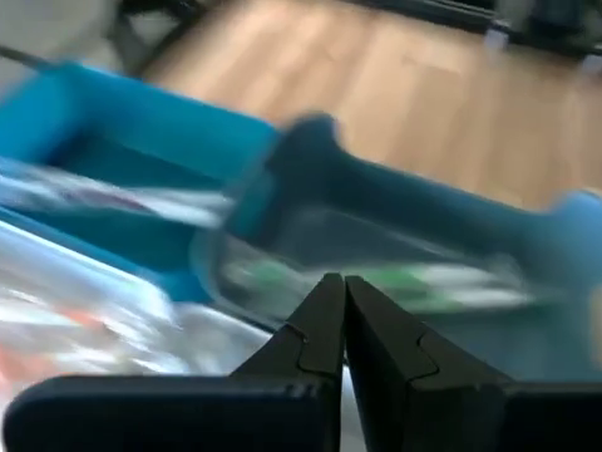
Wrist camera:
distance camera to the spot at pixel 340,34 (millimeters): 464
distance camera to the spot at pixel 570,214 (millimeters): 234
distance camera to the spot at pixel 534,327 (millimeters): 254
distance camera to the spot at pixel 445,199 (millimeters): 263
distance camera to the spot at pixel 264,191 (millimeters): 248
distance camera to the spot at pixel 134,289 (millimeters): 201
